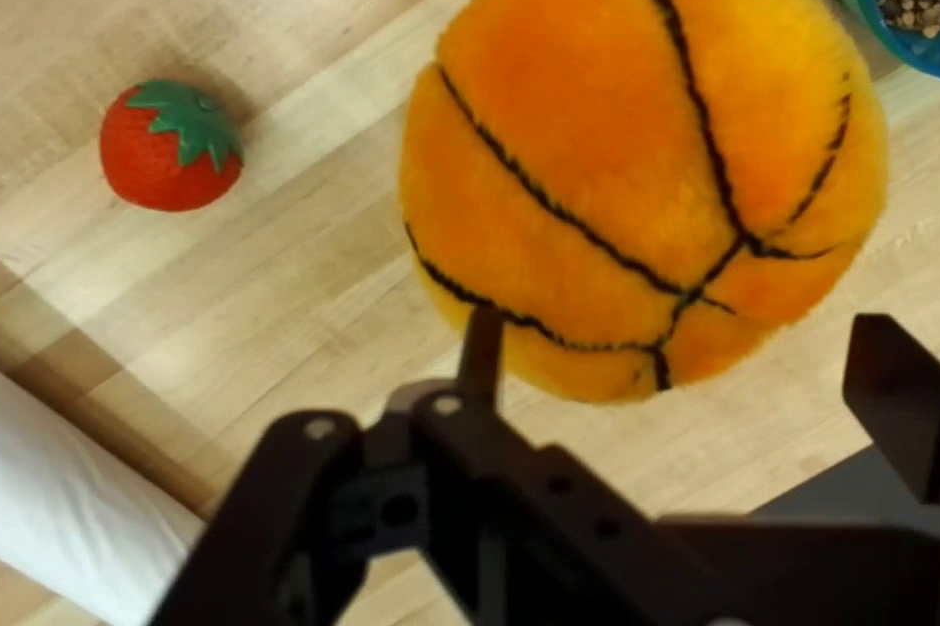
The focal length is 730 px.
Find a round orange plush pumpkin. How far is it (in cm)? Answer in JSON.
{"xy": [586, 146], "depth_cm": 16.0}
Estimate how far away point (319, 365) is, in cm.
32.7
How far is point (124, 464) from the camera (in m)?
0.324
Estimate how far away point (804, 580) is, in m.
0.085
